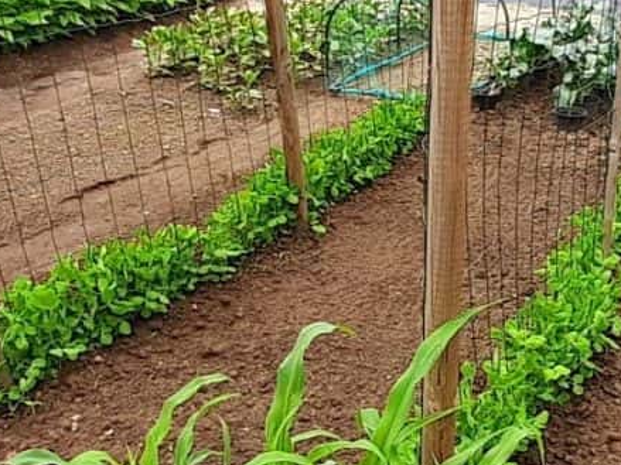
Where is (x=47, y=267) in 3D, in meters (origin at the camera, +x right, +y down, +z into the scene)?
(-0.93, 0.13, 3.03)

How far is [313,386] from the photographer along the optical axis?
229 cm

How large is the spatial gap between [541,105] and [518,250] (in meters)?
1.57

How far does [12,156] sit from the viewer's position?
13.5 feet

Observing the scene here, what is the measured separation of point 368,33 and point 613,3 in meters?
1.88

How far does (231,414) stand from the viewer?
220 cm

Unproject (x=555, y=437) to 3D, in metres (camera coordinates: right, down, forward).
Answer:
(0.64, 0.54, 1.99)

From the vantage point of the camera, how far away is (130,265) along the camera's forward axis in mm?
2611

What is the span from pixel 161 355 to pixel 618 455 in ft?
4.48

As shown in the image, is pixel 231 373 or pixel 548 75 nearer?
pixel 231 373

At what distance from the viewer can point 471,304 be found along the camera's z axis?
2.55 meters

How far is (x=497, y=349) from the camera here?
7.14ft

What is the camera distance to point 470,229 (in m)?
3.06

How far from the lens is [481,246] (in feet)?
9.66

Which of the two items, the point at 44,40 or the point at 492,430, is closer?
the point at 492,430

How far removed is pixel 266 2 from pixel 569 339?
1.53 metres

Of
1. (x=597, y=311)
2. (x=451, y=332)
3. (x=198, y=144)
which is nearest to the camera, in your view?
(x=451, y=332)

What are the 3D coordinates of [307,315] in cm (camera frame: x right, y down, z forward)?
(0, 27, 262)

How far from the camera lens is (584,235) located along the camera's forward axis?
2.65 meters

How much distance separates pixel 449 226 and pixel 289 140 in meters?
1.65

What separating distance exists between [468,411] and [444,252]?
23.5 inches

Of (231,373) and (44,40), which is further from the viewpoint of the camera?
(44,40)

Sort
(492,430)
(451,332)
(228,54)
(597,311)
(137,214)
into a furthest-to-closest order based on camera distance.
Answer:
(228,54), (137,214), (597,311), (492,430), (451,332)
